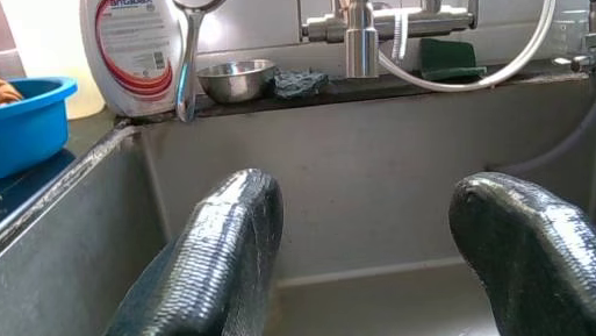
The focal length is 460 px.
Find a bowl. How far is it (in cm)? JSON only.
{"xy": [238, 80], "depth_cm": 47.6}
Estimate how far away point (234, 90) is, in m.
0.478
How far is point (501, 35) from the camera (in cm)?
54.4
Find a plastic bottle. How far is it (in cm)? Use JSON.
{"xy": [133, 40], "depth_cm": 45.1}
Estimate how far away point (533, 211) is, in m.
0.074
